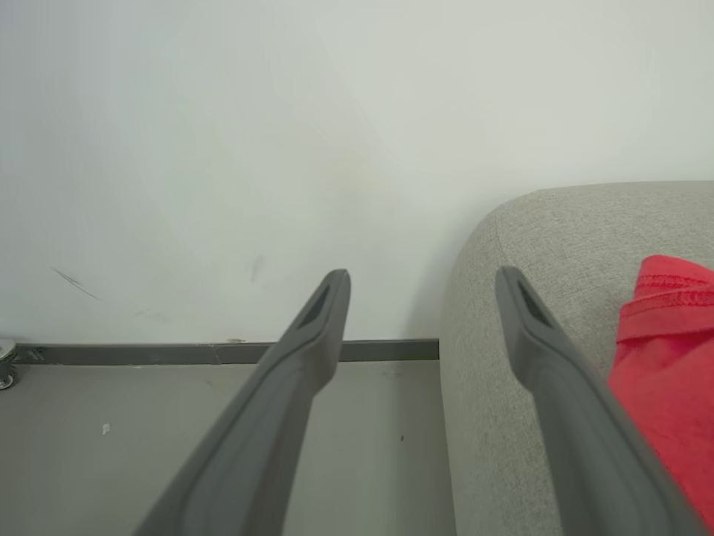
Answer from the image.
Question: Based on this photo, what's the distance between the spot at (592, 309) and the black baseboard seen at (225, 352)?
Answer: ~56.0 cm

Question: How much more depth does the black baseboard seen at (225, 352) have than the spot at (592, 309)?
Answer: ~42.8 cm

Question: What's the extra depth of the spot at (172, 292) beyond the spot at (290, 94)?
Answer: ~17.0 cm

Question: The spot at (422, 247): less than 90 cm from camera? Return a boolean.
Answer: True

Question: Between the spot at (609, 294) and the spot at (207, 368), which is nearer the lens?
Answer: The spot at (609, 294)

